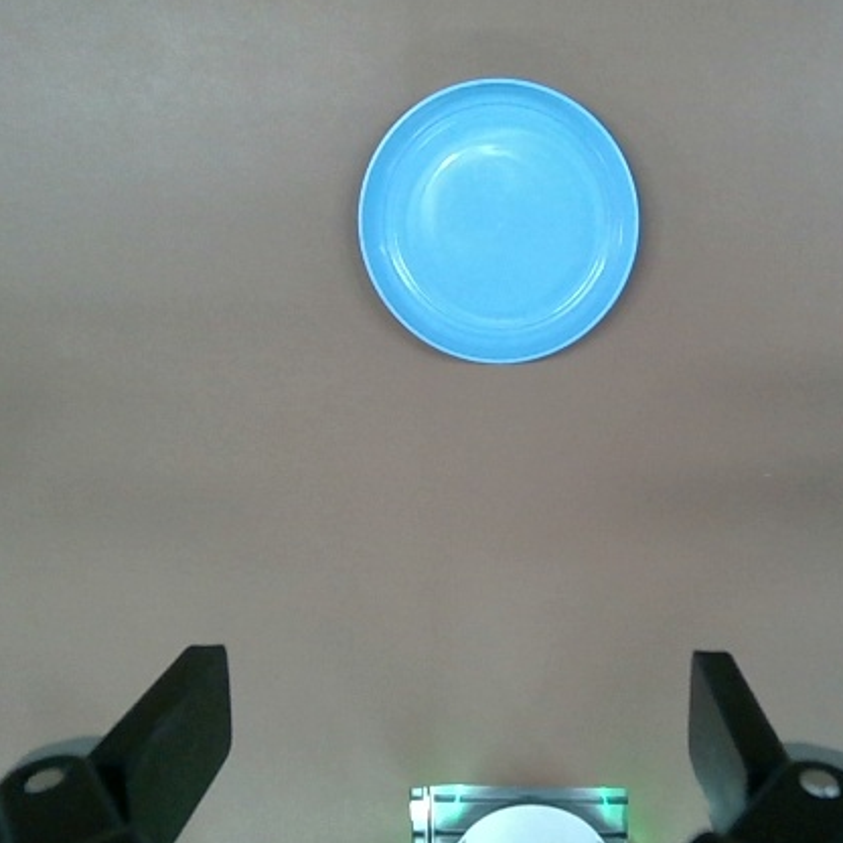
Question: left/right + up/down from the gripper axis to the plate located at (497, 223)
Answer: left: 1 mm; up: 127 mm

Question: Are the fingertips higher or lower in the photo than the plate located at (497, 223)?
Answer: lower

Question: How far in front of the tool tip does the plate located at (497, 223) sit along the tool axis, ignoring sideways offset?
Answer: 425 mm

